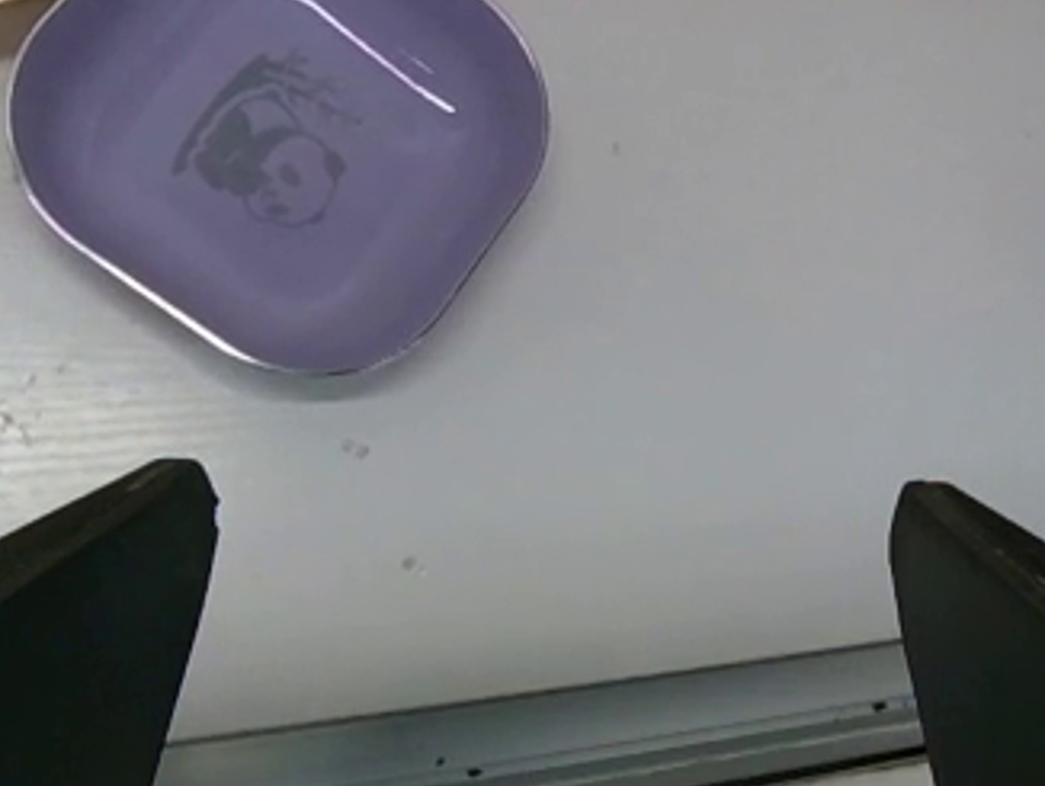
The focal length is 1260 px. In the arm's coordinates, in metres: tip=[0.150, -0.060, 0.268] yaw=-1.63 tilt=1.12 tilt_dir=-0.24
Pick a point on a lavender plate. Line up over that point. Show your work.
Lavender plate: pixel (280, 120)
Where the gripper would land: (278, 563)
Gap right in the picture ~ -0.008 m
Gap up in the picture ~ 0.143 m
Picture right, in the arm's axes = (cos(yaw), sin(yaw)) = (cos(-1.63), sin(-1.63)) = (-0.059, -0.998)
Picture up, in the arm's axes = (-sin(yaw), cos(yaw)) = (0.998, -0.059)
Move = gap right * picture right + gap up * picture up = -0.008 * (-0.059, -0.998) + 0.143 * (0.998, -0.059) = (0.143, 0.000) m
New position = tip + move = (0.150, -0.060) + (0.143, 0.000) = (0.293, -0.060) m
Distance to move = sqrt(0.143**2 + 0.000**2) = 0.143 m
Lined up before the move (within 0.02 m)? 0.143 >= 0.02, so no
